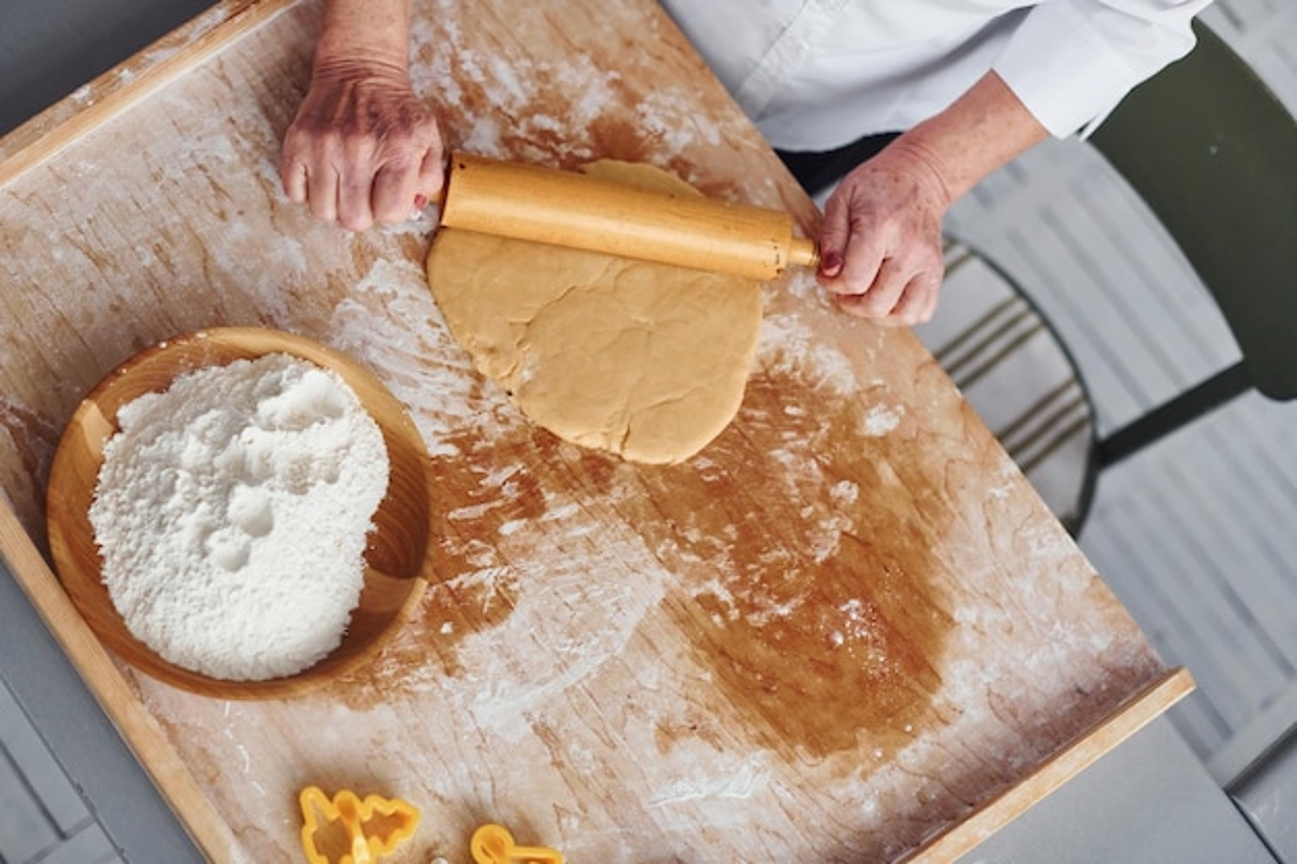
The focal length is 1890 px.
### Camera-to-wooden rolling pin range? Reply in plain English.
In camera coordinates, the wooden rolling pin has a depth of 1.23 metres.

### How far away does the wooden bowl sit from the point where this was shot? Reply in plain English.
The photo places the wooden bowl at a depth of 1.19 metres.

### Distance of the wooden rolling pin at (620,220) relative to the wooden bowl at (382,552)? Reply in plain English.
The Euclidean distance from the wooden bowl at (382,552) to the wooden rolling pin at (620,220) measures 0.27 metres.

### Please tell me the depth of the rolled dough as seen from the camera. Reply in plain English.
Seen from the camera, the rolled dough lies at a depth of 1.26 metres.

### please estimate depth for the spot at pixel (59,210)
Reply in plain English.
The photo places the spot at pixel (59,210) at a depth of 1.22 metres.

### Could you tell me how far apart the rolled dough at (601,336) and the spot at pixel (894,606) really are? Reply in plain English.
Measured in 3D, the distance from the rolled dough at (601,336) to the spot at pixel (894,606) is 0.26 metres.

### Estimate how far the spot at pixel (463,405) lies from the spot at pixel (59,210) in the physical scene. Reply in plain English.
The distance separating the spot at pixel (59,210) and the spot at pixel (463,405) is roughly 0.29 metres.

